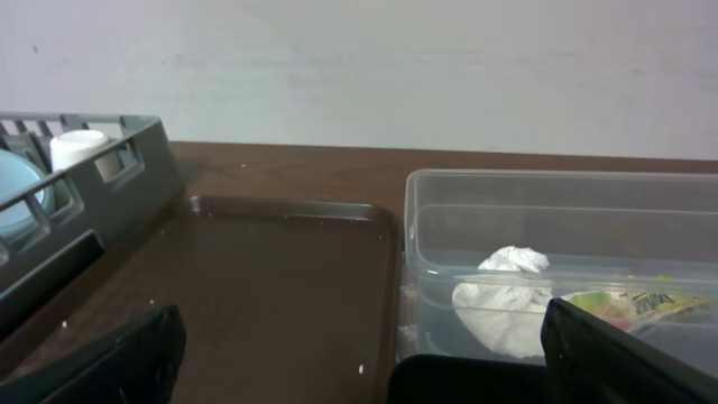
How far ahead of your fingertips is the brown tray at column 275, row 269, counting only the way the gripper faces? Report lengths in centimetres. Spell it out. twenty-three centimetres
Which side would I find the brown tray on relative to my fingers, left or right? left
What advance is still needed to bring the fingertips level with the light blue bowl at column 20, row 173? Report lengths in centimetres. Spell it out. twenty-five centimetres
